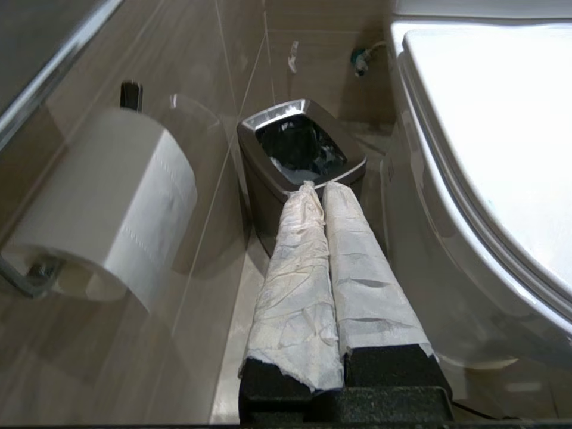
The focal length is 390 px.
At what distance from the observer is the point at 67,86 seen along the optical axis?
0.267 metres

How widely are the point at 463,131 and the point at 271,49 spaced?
0.694 m

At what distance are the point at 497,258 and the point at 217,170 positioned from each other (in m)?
0.426

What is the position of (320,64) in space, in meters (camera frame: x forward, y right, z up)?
(1.019, 0.091, 0.395)

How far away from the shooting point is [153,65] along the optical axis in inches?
15.17

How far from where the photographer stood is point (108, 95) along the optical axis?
0.311 m

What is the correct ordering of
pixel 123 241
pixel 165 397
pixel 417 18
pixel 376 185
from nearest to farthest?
pixel 123 241 → pixel 165 397 → pixel 417 18 → pixel 376 185

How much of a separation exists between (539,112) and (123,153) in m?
0.466

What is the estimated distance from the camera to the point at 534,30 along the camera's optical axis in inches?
23.69

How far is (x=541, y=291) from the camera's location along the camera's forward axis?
1.124 ft

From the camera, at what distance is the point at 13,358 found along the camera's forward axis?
0.245m

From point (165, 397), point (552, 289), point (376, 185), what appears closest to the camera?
point (552, 289)

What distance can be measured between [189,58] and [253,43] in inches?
15.64

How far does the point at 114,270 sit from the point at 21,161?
0.363 ft

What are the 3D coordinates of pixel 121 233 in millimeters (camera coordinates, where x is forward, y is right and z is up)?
(200, -86, -10)

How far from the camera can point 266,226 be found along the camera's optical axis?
0.756m

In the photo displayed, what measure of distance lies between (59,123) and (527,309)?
1.376 feet

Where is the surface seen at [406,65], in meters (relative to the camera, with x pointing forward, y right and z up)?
(0.566, 0.176, 0.217)

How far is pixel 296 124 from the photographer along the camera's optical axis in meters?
0.745

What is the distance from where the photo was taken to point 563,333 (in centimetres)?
33.6

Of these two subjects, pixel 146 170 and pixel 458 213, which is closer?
pixel 146 170

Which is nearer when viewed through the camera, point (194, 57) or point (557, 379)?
point (194, 57)
